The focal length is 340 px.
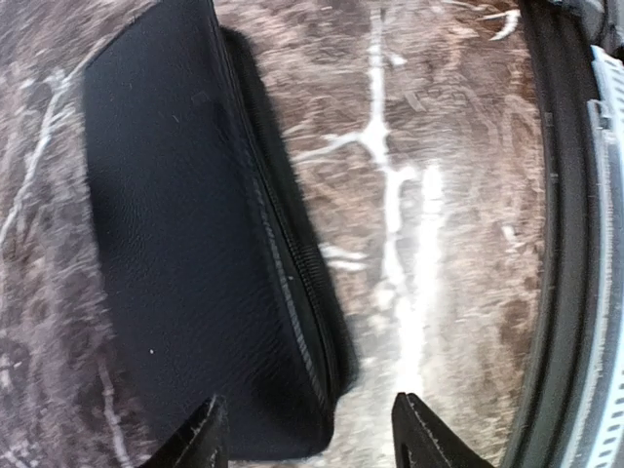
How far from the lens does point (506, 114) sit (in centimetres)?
17.6

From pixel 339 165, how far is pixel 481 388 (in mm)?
146

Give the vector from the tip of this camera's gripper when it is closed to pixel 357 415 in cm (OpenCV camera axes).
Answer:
(2.5, 3.9, 6.1)

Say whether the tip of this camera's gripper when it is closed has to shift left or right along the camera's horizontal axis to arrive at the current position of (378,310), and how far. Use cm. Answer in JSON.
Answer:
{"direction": "right", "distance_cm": 3.5}

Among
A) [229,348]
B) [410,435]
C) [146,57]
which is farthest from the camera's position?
[146,57]

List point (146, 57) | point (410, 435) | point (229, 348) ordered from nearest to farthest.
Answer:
point (410, 435) < point (229, 348) < point (146, 57)

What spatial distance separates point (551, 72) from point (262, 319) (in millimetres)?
261

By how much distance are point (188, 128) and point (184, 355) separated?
0.110m

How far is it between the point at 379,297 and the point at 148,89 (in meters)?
0.167

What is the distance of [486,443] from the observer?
149mm

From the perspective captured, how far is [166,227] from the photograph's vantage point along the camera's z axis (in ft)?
0.498

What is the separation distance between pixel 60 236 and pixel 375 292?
185 mm

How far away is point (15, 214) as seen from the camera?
168mm

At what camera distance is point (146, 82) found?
16.1 cm

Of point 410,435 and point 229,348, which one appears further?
point 229,348

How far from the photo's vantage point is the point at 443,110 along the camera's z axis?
17.6 centimetres

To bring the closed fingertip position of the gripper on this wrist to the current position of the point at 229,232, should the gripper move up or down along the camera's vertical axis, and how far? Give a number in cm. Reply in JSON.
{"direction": "up", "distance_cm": 5.5}

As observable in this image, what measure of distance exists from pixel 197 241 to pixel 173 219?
0.057 feet

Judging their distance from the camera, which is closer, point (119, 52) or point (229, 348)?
point (229, 348)

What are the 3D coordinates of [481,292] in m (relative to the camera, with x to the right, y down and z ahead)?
(0.096, 0.031, 0.162)

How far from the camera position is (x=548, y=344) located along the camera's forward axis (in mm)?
157

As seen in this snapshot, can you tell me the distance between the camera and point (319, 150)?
0.172 metres

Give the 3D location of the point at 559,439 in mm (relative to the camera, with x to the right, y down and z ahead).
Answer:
(169, 135, 147)

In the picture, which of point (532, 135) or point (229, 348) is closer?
point (229, 348)

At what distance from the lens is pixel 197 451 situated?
0.213ft

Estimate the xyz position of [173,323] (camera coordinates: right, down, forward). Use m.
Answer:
(-0.062, 0.042, 0.148)

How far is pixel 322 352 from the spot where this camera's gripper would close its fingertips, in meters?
0.056
